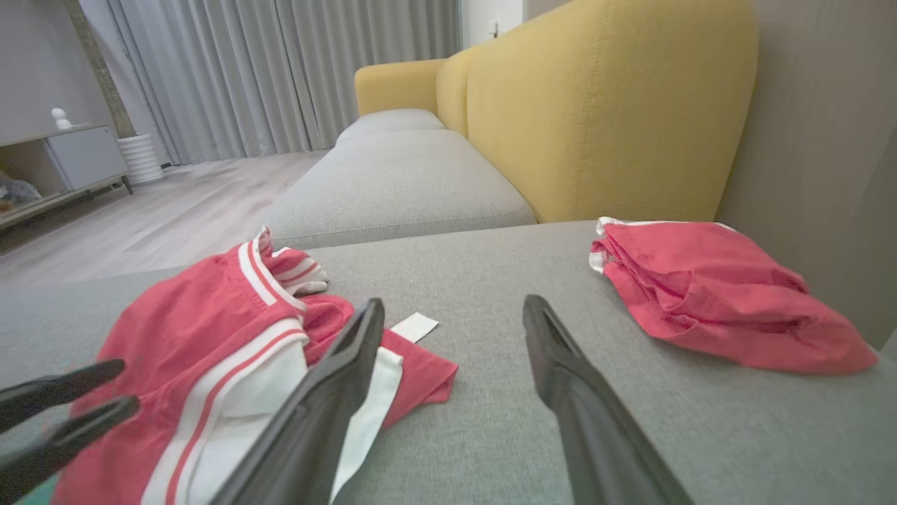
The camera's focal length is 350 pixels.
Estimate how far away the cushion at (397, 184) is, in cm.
78.3
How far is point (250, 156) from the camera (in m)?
3.366
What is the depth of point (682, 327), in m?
0.234
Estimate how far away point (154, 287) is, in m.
0.236
